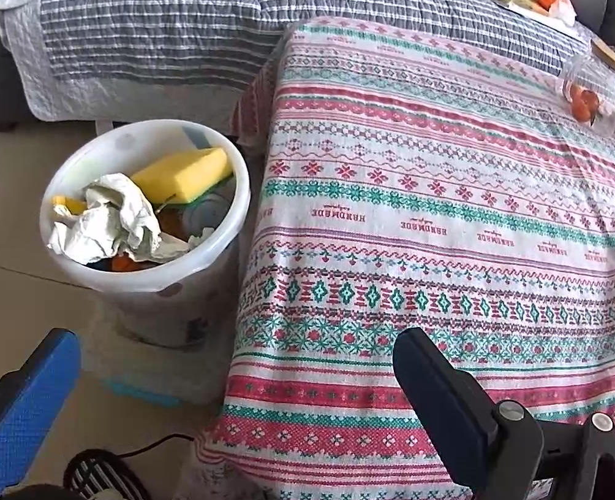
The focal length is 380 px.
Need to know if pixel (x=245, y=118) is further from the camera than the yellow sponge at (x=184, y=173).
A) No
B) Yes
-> B
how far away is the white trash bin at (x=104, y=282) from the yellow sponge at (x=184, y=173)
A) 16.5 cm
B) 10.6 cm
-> B
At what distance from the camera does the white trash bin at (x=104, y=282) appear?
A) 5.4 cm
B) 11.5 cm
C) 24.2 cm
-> C
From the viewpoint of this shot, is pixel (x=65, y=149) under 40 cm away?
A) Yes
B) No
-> B
